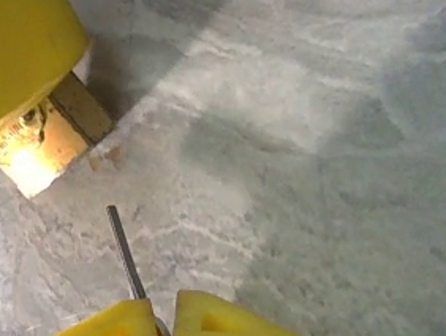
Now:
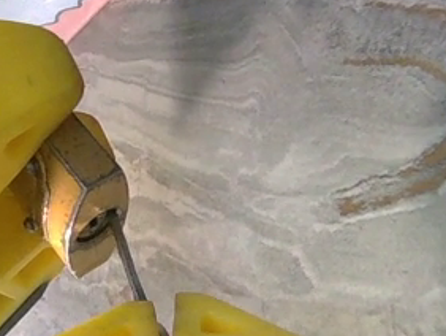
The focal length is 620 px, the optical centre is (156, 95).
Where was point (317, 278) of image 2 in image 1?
[410, 126]
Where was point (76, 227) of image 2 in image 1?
moved
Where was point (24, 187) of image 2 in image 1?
moved
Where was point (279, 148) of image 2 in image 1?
out of view
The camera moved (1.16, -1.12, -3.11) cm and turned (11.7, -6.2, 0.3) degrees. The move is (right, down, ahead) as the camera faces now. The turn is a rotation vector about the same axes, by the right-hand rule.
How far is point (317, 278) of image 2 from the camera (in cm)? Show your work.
Same point in image 1: (410, 126)
Lens distortion: small
Corrected for the turn = (410, 126) rotated by (-11.7, 6.2, -0.3) degrees = (503, 260)
Shift in x = 503 - 317 = 186 px
Pixels from centre = 503 - 156 = 347 px
Depth = (focal length × move right - pixels from centre × move ahead) / shift = (620 × 1.16 - 347 × (-3.11)) / 186 = (719.2 - (-1079.17)) / 186 = 1798.37 / 186 = 9.7 cm
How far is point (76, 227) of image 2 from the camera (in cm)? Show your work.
Same point in image 1: it moved, so can't triangulate
Depth by eye ≈ 9.2 cm
